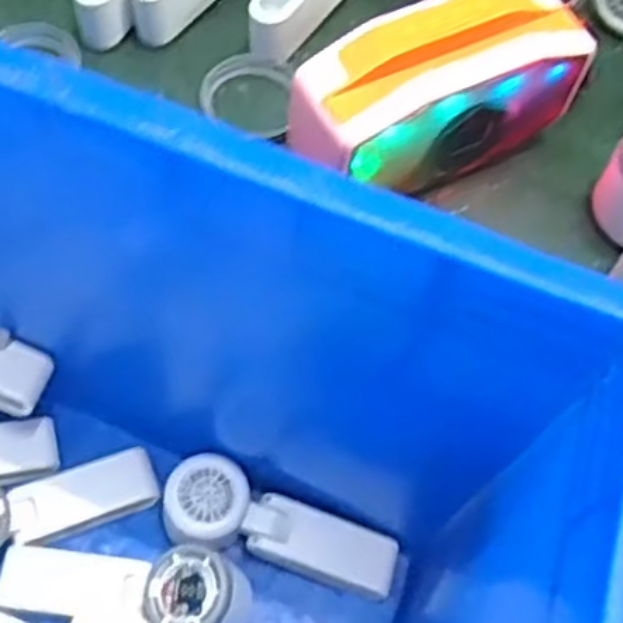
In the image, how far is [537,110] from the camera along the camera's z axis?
0.443 meters

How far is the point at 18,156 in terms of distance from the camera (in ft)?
1.901

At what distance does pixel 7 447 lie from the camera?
0.601 metres

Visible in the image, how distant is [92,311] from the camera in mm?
632

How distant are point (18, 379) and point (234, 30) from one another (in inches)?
10.64

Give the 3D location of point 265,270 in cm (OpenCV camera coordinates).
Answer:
(-3.3, -2.9, 60.5)

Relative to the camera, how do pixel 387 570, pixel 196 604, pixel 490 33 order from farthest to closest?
pixel 387 570 > pixel 196 604 > pixel 490 33

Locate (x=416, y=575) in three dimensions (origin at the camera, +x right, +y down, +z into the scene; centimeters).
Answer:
(7.4, 18.7, 62.5)

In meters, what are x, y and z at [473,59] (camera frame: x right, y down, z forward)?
(0.075, -0.117, 0.400)

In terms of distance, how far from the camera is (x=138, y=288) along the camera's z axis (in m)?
0.627

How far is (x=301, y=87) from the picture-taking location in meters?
0.405

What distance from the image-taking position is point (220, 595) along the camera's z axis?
1.804ft

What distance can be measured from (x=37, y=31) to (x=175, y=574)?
34.4 cm

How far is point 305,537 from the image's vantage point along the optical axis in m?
0.608

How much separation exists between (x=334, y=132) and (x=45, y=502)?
1.164 feet

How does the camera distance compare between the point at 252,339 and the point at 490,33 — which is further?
the point at 252,339

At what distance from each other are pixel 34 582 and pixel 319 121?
1.223ft

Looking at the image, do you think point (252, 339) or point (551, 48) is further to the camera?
point (252, 339)

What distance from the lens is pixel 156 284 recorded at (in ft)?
2.047

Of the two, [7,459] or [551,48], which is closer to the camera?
[551,48]

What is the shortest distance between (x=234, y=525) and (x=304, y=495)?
5.7cm

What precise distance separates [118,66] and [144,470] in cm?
28.5

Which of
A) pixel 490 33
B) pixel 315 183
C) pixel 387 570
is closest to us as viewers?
pixel 315 183
